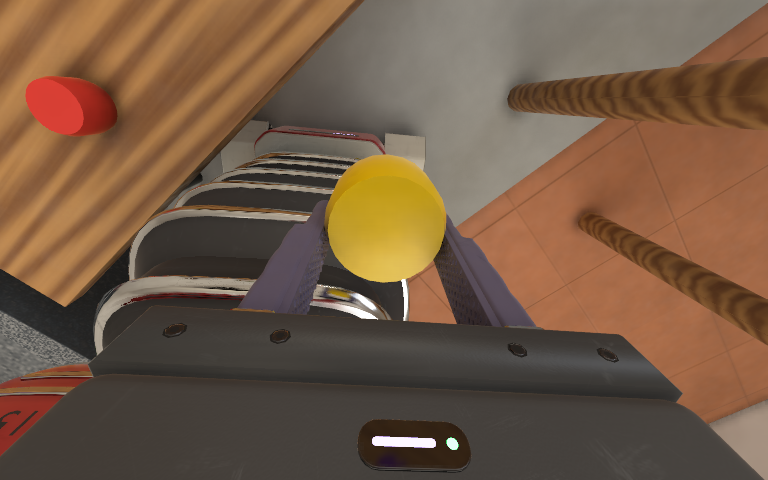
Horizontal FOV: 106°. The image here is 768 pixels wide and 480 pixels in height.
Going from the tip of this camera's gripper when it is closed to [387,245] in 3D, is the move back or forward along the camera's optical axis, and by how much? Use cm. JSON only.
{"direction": "back", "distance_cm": 5.0}

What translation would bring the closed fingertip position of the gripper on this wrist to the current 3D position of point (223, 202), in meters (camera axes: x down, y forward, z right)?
(-0.036, 0.175, -0.208)

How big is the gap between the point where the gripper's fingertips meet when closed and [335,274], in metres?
0.126

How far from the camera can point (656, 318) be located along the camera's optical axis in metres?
1.193

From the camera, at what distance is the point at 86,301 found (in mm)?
690

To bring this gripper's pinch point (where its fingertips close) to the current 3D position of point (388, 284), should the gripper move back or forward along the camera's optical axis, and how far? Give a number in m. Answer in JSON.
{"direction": "forward", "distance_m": 0.146}

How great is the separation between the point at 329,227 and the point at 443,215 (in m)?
0.060

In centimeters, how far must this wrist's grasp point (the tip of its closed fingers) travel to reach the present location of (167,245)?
25.8

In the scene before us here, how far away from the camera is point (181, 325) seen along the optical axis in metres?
0.069

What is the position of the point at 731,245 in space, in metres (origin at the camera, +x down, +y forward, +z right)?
(0.020, 1.057, 1.250)

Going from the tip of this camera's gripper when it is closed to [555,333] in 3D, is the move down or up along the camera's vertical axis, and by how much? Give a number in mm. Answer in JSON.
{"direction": "down", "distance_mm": 39}

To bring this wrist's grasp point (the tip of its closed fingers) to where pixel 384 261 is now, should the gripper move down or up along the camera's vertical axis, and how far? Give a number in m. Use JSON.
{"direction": "down", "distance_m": 0.025}

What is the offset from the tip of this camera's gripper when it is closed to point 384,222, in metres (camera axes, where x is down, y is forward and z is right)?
(0.004, -0.056, 0.002)

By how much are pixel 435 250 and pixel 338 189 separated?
2.40 inches

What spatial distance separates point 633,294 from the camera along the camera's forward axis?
113.6cm

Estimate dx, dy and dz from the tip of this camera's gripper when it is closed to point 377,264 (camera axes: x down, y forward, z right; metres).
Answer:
(0.027, -0.046, -0.002)

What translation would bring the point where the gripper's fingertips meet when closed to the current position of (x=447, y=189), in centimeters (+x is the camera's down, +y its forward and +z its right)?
(-14.4, 70.4, 19.9)

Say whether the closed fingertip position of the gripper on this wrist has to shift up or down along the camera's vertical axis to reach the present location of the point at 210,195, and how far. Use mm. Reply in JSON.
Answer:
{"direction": "up", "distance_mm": 46}

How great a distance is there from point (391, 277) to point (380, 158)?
0.222 feet

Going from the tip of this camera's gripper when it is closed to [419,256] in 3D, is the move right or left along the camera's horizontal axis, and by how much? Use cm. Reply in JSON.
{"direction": "right", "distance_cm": 2.1}
